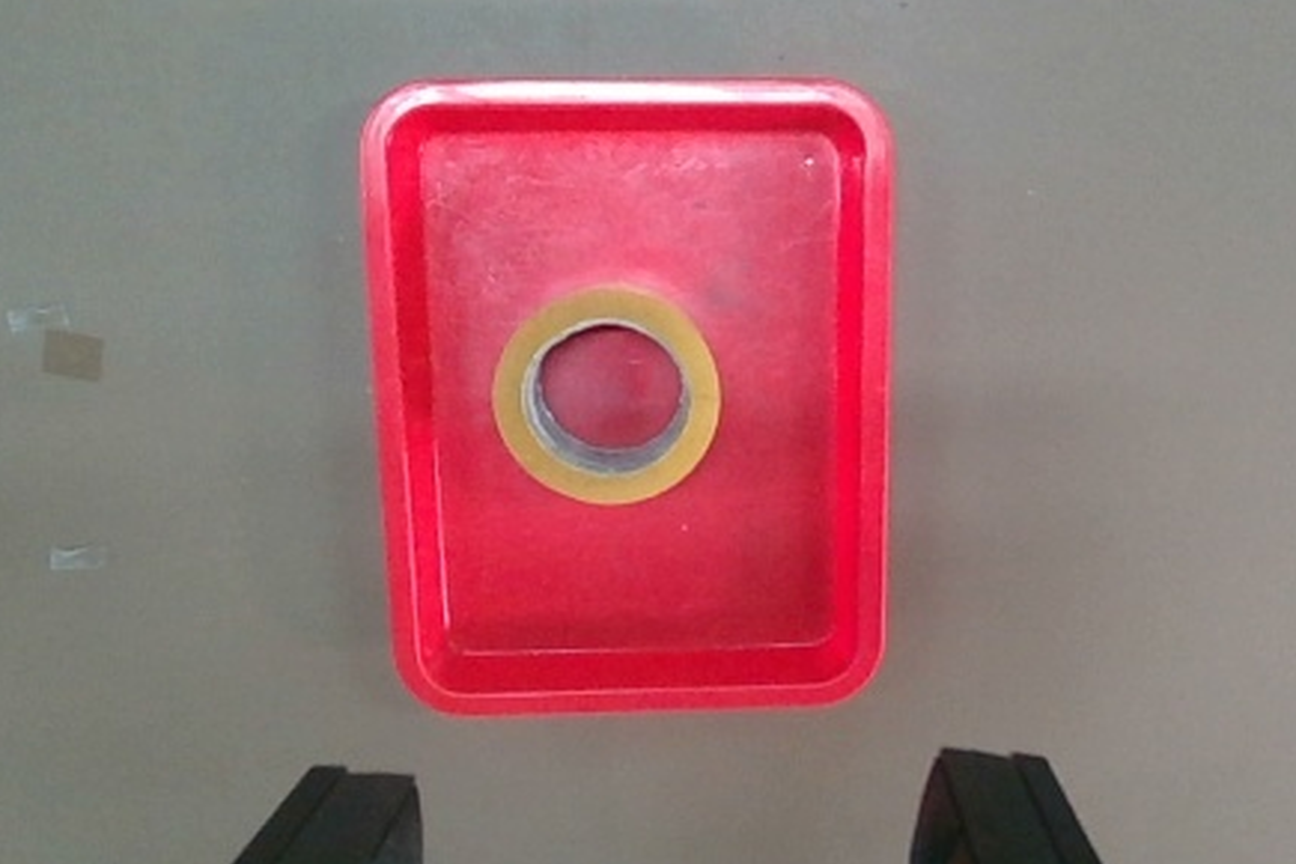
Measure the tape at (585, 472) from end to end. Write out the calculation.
Physical size ~ 11.3 cm
Opposite edges: (510, 445), (707, 347)
Size in the image = sqrt((707 - 510)**2 + (445 - 347)**2) = 220 px
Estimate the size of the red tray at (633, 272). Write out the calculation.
Physical size ~ 32.9 cm
Opposite edges: (625, 81), (625, 707)
Size in the image = 707 - 81 = 626 px
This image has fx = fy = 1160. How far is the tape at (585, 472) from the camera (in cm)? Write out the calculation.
Distance = focal length * physical size / size in the image = 1160 * 11.3 / 220 = 59.6 cm
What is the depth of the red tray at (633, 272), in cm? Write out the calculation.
Distance = focal length * physical size / size in the image = 1160 * 32.9 / 626 = 61.0 cm
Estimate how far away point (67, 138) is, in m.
0.585
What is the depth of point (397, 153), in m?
0.578
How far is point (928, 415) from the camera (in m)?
0.637
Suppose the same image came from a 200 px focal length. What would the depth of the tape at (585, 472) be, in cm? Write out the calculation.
Distance = focal length * physical size / size in the image = 200 * 11.3 / 220 = 10.3 cm
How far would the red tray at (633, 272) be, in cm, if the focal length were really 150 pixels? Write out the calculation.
Distance = focal length * physical size / size in the image = 150 * 32.9 / 626 = 7.9 cm
